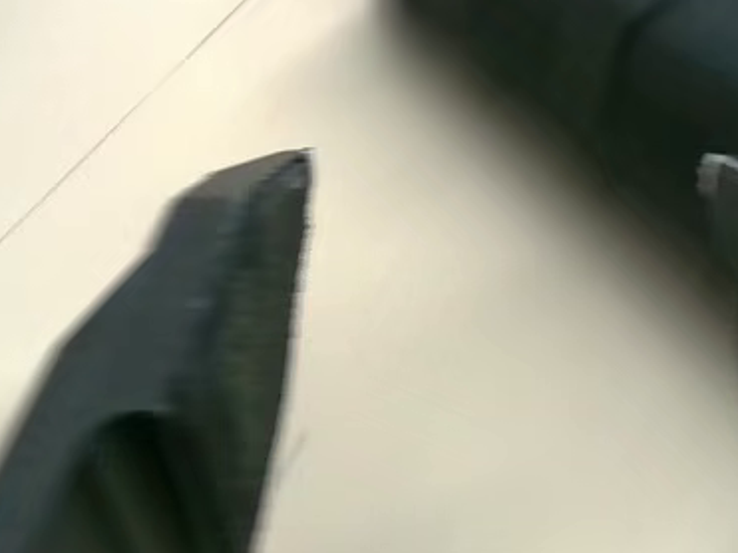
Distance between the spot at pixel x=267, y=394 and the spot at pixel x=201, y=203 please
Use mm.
~20 mm

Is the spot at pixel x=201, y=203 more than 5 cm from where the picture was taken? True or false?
true

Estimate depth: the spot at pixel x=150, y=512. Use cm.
~6.4 cm

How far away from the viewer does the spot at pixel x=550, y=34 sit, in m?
~0.182 m

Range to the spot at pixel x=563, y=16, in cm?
~17.5 cm

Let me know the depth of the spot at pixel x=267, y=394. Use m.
~0.080 m

